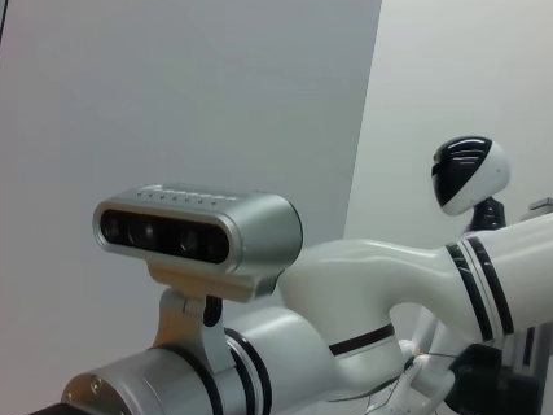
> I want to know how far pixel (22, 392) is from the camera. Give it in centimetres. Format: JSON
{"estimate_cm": 80.6}
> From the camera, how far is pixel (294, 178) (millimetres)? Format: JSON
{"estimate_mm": 822}
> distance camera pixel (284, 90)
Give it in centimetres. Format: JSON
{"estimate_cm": 83.0}
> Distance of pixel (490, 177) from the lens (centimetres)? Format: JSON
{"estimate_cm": 200.0}
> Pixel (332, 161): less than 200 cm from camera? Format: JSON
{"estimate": true}
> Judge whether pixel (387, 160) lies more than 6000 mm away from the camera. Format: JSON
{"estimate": false}
